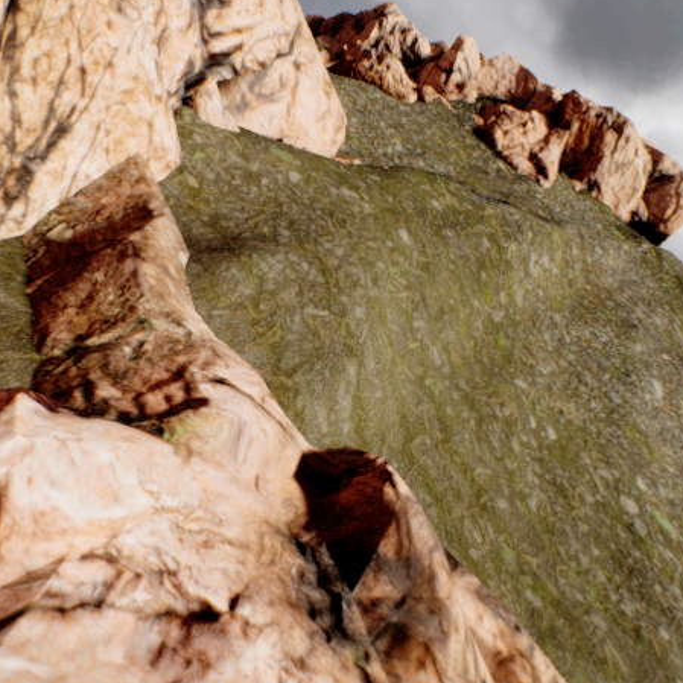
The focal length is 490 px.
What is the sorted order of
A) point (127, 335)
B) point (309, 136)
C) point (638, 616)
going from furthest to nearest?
point (309, 136) → point (638, 616) → point (127, 335)

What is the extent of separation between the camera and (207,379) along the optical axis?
13200 mm

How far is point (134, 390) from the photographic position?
12.2m

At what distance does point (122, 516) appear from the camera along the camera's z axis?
8.85m

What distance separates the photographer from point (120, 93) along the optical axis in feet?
56.1

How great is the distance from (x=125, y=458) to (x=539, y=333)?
32.8 m

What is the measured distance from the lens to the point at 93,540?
8101 mm

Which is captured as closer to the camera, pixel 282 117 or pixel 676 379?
pixel 282 117

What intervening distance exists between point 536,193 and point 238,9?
162ft

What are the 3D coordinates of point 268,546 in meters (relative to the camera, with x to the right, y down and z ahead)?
(-1.73, 4.89, 11.43)

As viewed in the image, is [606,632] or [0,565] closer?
[0,565]

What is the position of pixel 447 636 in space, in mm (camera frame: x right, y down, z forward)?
(2547, 7057, 11425)

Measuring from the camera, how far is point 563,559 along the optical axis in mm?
21597

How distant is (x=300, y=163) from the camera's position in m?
27.4

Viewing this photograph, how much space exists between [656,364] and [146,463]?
4795 cm

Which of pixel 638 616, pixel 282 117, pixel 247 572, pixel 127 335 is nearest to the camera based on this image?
pixel 247 572

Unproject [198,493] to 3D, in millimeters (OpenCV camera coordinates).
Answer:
(-3221, 3440, 10862)

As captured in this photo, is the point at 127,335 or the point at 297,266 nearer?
the point at 127,335

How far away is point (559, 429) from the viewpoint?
29796 millimetres

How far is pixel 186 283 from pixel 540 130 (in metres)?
67.3

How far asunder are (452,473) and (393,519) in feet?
29.3

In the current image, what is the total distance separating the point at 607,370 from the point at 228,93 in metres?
33.6

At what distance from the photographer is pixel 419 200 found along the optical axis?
3333 centimetres
